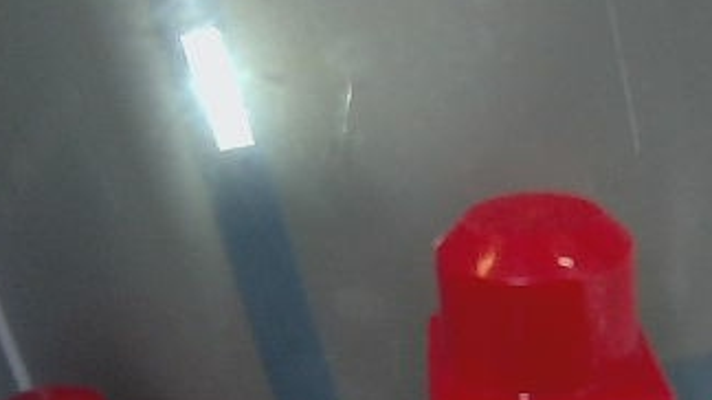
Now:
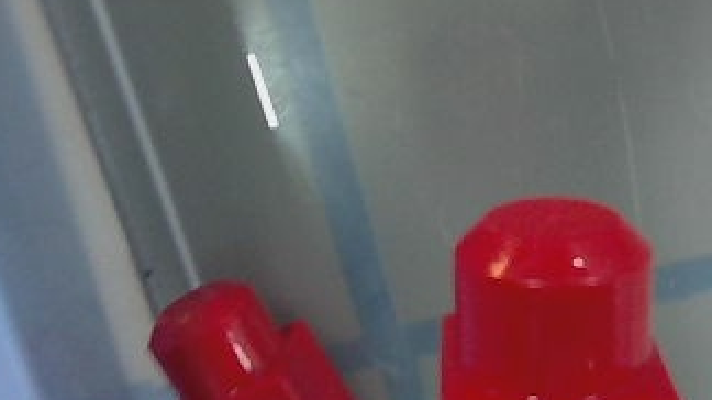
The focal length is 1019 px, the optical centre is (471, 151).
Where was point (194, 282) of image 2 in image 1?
[20, 379]
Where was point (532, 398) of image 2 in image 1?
moved
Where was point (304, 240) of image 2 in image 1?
[198, 314]
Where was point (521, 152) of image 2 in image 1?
[535, 180]
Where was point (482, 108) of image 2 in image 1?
[474, 113]
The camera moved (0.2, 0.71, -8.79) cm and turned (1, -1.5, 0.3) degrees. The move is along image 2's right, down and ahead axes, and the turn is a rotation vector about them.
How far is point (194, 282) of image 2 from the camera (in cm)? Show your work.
Same point in image 1: (20, 379)
Lens distortion: small
With the camera's turn undone = (20, 379) rotated by (-1, 1.5, -0.3) degrees = (51, 397)
Parallax in x = 51 - 194 = -143 px
Pixels from centre = 51 - 471 = -420 px
Depth = (focal length * move right - pixels from centre * move ahead) / parallax = (1019 * 0.2 - (-420) * (-8.79)) / (-143) = (203.8 - 3691.8) / (-143) = -3488 / (-143) = 24.4 cm
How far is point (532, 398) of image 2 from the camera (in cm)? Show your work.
Same point in image 1: it moved, so can't triangulate
Estimated depth ~ 12.8 cm
